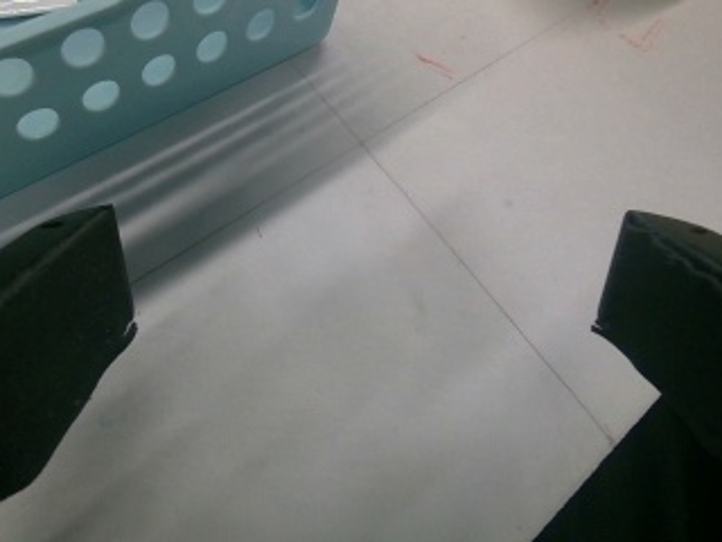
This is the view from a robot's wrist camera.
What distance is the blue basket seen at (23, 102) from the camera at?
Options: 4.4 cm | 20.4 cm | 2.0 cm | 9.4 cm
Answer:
9.4 cm
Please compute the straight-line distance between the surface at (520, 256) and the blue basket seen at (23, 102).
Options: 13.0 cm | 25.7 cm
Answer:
13.0 cm
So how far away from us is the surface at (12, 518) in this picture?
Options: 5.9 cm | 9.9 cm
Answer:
9.9 cm
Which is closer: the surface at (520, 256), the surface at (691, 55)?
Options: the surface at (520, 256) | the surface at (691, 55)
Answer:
the surface at (520, 256)
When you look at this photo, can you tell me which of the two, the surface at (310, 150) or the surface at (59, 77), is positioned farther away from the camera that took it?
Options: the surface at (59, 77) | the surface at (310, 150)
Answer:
the surface at (310, 150)
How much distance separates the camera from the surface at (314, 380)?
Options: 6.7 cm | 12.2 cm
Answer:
12.2 cm
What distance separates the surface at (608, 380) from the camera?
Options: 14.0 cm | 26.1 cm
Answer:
14.0 cm
